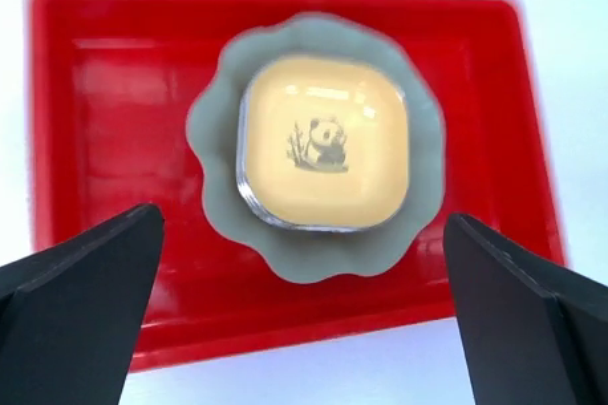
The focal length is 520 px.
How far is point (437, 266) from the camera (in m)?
0.511
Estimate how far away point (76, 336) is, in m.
0.100
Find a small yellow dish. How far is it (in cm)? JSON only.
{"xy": [323, 158], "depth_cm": 47.4}
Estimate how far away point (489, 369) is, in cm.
10.9
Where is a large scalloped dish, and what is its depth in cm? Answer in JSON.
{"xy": [302, 255], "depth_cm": 42.6}
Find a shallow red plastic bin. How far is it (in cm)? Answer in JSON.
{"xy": [125, 55], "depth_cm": 46.3}
